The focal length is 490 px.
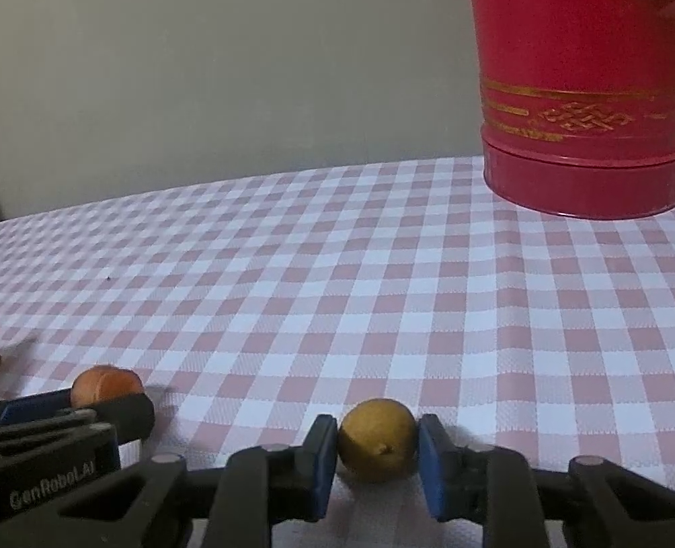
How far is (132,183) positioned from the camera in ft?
1.754

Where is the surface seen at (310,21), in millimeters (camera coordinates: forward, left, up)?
(397, 27, 219)

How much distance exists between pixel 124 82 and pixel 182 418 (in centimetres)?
41.1

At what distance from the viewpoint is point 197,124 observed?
476mm

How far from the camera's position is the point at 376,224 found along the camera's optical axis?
1.031 feet

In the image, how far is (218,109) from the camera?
46.2cm

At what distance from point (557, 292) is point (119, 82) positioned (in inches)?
18.59

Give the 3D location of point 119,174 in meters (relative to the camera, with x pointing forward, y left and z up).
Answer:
(0.533, 0.252, 0.117)

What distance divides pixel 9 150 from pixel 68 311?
16.39 inches

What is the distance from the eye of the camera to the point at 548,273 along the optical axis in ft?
0.765

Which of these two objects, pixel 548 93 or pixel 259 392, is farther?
pixel 548 93

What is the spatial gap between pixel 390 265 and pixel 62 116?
0.471 m

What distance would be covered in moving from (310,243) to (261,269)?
3.6 centimetres

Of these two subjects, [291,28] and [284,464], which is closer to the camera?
[284,464]

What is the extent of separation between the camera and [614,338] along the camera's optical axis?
0.185 metres

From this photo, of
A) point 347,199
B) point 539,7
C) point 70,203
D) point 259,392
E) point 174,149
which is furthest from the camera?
point 70,203

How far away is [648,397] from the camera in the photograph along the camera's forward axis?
15.4 centimetres

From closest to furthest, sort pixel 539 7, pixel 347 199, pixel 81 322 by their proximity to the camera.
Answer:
1. pixel 539 7
2. pixel 81 322
3. pixel 347 199

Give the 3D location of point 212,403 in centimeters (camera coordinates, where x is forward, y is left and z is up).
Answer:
(20.4, 5.4, -5.4)

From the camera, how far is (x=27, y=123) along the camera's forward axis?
531 mm

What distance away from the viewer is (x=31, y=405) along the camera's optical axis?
0.176 m

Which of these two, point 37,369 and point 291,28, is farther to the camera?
point 291,28

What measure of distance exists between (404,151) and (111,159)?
331 millimetres
